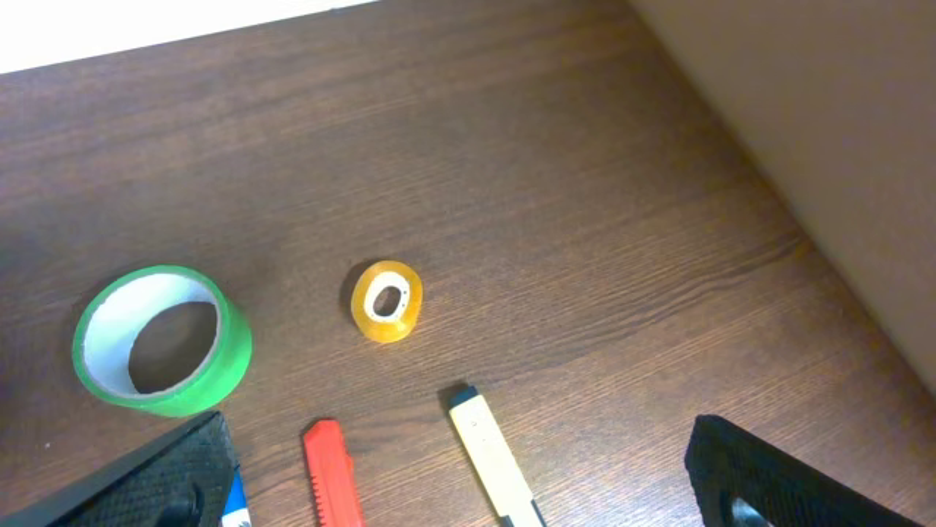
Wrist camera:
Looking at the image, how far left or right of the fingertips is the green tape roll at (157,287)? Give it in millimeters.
208 mm to the left
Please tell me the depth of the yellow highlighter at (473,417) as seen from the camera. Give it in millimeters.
324 mm
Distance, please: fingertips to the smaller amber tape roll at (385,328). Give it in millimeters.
253 mm
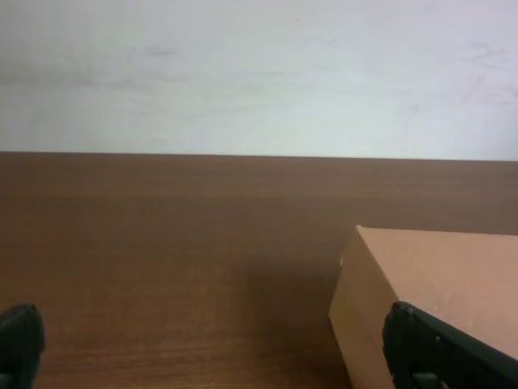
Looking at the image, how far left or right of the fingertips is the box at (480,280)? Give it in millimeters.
176 mm to the right
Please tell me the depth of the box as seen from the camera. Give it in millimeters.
231 mm
